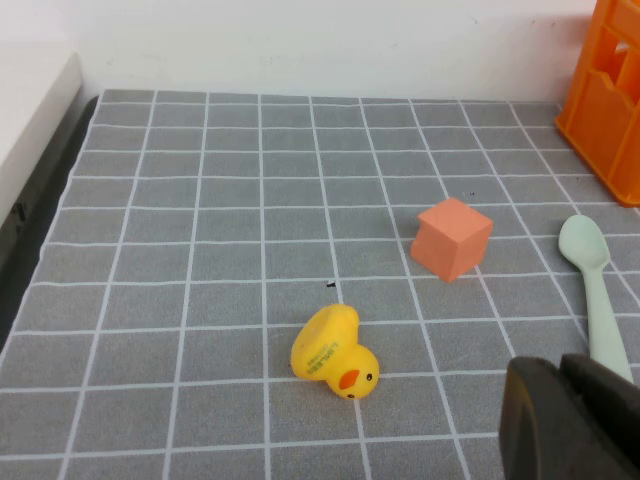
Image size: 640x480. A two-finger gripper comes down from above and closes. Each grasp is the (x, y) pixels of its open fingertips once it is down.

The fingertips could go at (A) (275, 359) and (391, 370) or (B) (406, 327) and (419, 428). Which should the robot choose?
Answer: A

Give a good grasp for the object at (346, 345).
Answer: [[272, 355], [395, 369]]

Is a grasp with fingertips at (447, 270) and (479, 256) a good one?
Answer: No

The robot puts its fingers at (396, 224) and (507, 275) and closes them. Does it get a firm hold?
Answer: Yes

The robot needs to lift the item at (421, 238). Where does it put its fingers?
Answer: [[404, 221], [496, 283]]

